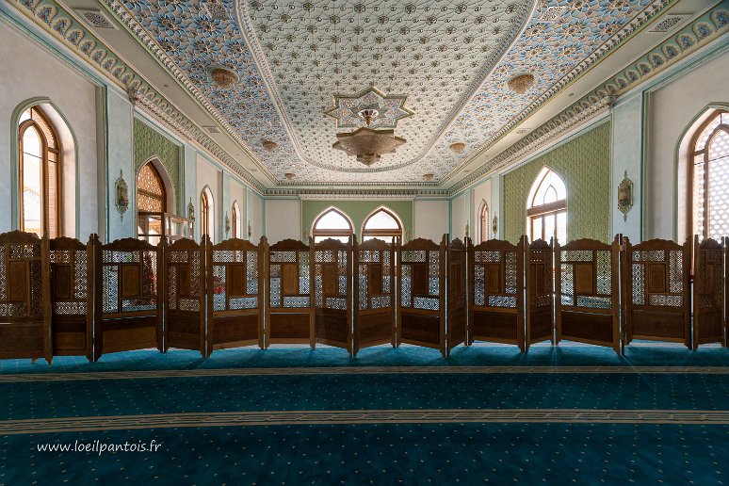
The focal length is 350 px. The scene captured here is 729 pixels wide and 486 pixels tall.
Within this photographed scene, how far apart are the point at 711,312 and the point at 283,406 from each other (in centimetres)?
470

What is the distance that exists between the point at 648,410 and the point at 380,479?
6.63ft

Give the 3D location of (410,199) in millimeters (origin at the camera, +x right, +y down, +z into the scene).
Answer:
(1910, -1832, 14734)

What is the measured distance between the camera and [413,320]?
3.95 metres

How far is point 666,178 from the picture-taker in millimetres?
5031

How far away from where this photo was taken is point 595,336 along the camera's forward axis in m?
3.90

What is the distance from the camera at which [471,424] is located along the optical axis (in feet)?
7.49

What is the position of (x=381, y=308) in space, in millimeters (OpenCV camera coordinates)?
(196, 736, 3963)

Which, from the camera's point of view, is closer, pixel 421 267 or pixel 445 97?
pixel 421 267

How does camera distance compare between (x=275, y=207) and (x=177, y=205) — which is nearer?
(x=177, y=205)

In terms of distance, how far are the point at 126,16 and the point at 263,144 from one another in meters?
4.86

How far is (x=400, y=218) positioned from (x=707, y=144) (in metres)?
10.7

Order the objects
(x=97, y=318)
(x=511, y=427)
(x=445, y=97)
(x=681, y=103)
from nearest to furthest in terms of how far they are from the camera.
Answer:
1. (x=511, y=427)
2. (x=97, y=318)
3. (x=681, y=103)
4. (x=445, y=97)

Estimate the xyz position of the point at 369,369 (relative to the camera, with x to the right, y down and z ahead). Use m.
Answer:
(0.05, 1.19, 3.32)

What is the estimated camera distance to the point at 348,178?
13070 millimetres

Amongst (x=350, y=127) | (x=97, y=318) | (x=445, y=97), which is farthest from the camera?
(x=350, y=127)

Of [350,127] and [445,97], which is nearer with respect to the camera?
[445,97]

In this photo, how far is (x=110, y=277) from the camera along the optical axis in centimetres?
374

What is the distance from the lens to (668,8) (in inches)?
157

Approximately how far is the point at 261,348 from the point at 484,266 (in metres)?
2.70

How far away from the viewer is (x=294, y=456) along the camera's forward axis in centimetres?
195

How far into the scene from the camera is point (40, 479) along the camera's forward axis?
1740 millimetres

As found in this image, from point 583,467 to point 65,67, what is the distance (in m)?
6.50
